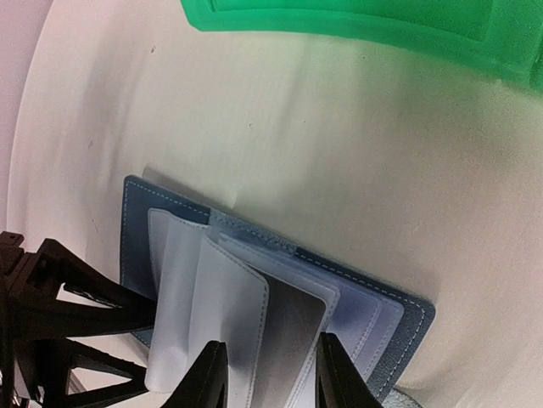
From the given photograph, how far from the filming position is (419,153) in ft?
0.302

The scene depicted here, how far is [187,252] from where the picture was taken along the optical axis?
0.406 ft

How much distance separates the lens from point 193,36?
141mm

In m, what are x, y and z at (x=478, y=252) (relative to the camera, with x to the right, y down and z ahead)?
(0.074, 0.017, 0.082)

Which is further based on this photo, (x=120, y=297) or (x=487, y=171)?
(x=120, y=297)

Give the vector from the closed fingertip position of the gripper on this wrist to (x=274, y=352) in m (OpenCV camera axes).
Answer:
(0.004, 0.006, 0.011)

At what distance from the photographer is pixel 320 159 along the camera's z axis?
0.361 ft

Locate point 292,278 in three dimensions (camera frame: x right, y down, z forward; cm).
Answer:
(0.9, 2.6, 10.1)

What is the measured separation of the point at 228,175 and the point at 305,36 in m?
0.071

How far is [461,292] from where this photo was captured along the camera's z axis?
0.085 metres

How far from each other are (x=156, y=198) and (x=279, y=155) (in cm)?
7.0

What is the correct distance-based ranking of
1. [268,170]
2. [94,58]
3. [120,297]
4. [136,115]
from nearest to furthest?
[268,170] < [120,297] < [136,115] < [94,58]

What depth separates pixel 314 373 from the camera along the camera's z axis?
0.099 m

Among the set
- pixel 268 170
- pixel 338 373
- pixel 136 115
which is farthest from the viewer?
pixel 136 115

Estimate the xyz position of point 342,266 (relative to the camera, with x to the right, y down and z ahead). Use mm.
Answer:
(29, 23, 106)

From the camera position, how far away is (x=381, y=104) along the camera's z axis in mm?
98

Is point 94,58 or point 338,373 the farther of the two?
point 94,58

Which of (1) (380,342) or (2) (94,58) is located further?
(2) (94,58)

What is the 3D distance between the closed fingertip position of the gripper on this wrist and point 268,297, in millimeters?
21

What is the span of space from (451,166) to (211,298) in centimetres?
10.5

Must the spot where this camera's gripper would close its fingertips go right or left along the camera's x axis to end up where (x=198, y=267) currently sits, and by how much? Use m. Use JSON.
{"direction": "left", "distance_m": 0.028}

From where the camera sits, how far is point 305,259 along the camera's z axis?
0.112 m

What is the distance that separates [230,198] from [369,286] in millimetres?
70

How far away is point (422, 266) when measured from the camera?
0.304ft

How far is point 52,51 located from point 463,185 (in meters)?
0.416

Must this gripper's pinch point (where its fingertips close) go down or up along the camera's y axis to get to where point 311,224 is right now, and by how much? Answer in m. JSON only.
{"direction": "up", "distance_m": 0.044}
